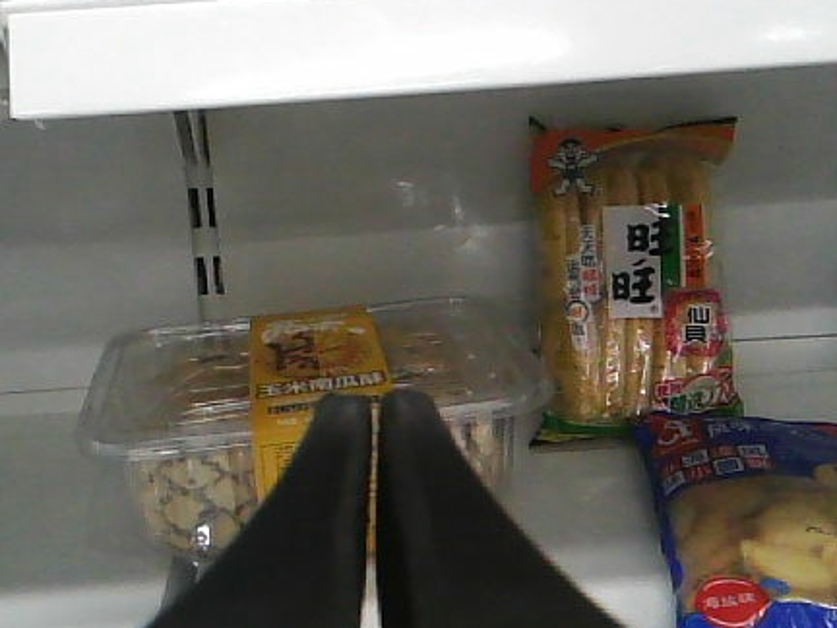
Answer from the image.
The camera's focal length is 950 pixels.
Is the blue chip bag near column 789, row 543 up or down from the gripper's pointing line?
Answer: down
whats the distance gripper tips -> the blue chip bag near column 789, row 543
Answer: 386 mm
